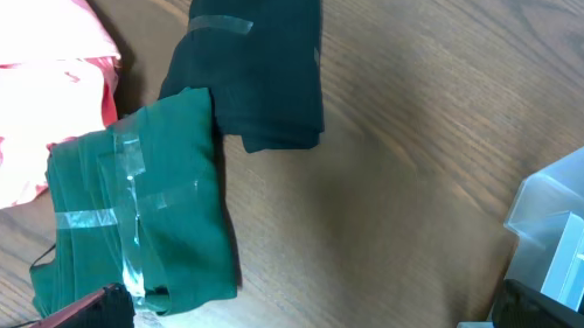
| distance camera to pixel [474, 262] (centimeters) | 34.9 |
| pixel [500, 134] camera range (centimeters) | 38.9 |
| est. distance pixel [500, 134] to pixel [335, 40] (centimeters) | 20.0 |
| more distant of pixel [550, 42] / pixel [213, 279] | pixel [550, 42] |
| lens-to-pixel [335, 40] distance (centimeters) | 40.2 |
